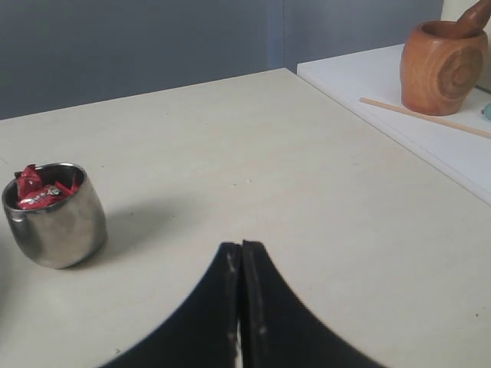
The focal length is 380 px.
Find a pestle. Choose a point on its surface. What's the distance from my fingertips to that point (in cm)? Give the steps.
Where the fingertips would meet: pixel (242, 268), depth ≈ 12.0 cm
Pestle: pixel (471, 19), depth ≈ 46.4 cm
Forward = object depth − fingertip depth = 46.4 − 12.0 = 34.4 cm
Right of the fingertips ≈ 27.7 cm
Down from the fingertips ≈ -21.3 cm
Straight-line distance = √(forward² + right² + down²) = √(34.4² + 27.7² + (-21.3)²) = 49.0 cm
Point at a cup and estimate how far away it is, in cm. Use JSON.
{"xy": [57, 222], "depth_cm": 30.9}
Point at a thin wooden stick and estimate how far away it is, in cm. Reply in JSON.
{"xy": [426, 117], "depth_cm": 51.1}
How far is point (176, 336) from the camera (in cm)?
6.8
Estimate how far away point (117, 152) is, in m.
0.500
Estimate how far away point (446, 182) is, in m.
0.425
